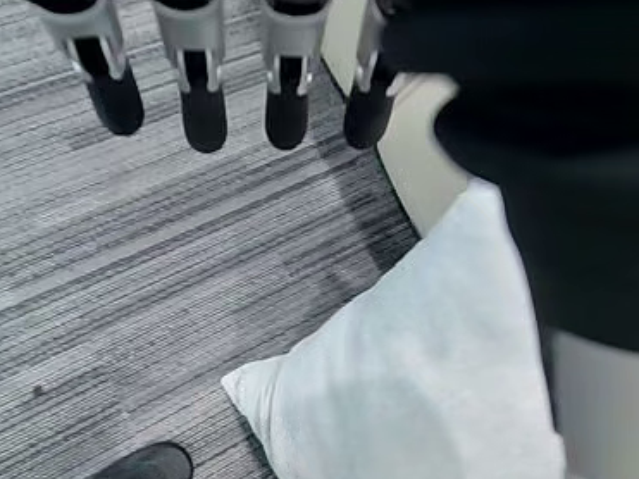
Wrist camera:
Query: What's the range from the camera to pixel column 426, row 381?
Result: The depth is 35.9 cm.
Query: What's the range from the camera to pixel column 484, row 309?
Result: The depth is 33.1 cm.
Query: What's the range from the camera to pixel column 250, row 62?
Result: The depth is 72.7 cm.
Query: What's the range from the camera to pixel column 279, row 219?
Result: The depth is 65.7 cm.
